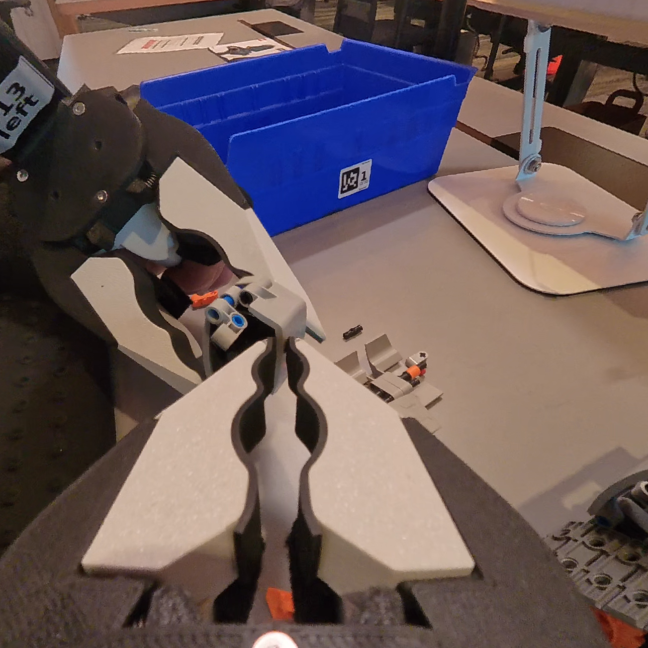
- point (x=506, y=235) depth (from camera): 42 cm
- straight-line distance point (x=506, y=235) to point (x=60, y=248): 38 cm
- deeper object, point (x=251, y=77) vs point (x=474, y=123): point (x=474, y=123)
- point (x=371, y=23) depth estimate: 247 cm
- foreground pick, point (x=637, y=170) vs point (x=381, y=109): point (x=381, y=109)
- 3D distance between point (x=637, y=170) and point (x=474, y=123): 22 cm
